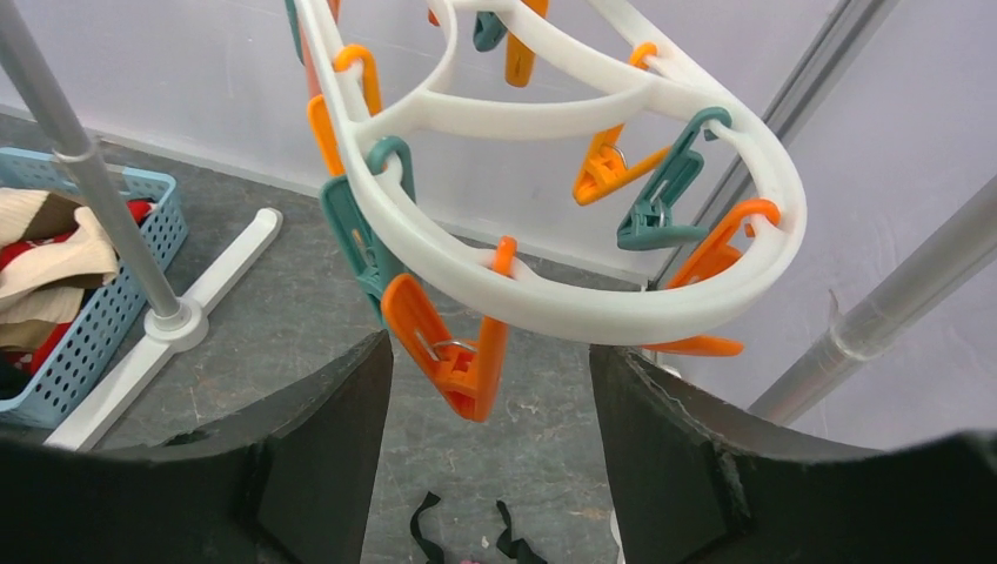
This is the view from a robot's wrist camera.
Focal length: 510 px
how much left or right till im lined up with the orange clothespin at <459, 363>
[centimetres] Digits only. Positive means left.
0.9
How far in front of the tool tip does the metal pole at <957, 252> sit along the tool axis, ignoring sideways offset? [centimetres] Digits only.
4.8
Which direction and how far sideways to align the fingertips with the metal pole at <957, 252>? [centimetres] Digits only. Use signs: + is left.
-17.6
